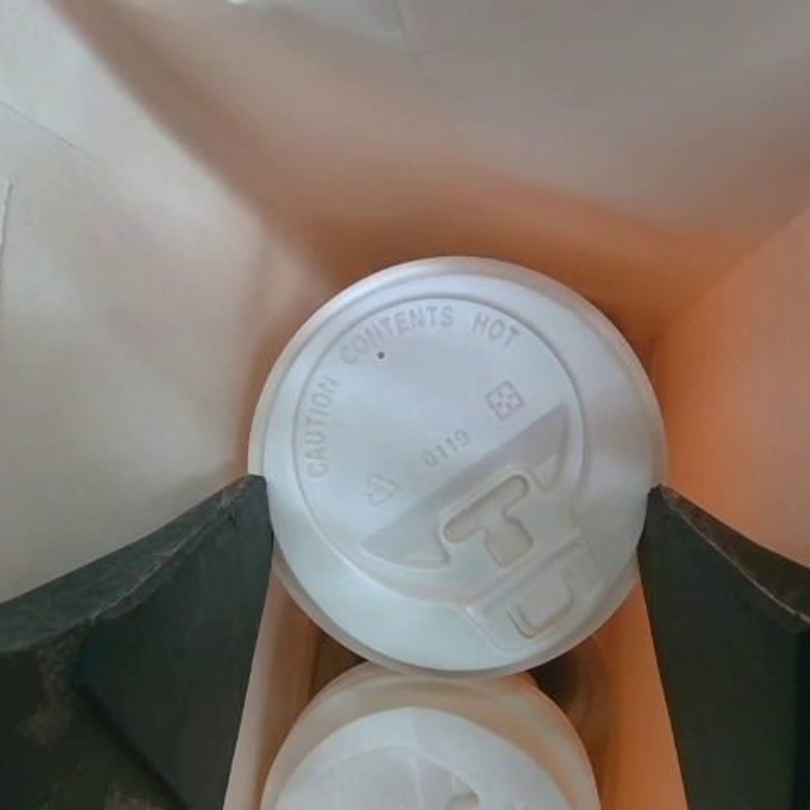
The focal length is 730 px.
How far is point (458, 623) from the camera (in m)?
0.137
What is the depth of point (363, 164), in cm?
15.4
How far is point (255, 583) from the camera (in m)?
0.134
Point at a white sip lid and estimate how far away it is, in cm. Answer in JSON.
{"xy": [456, 431], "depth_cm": 14.1}
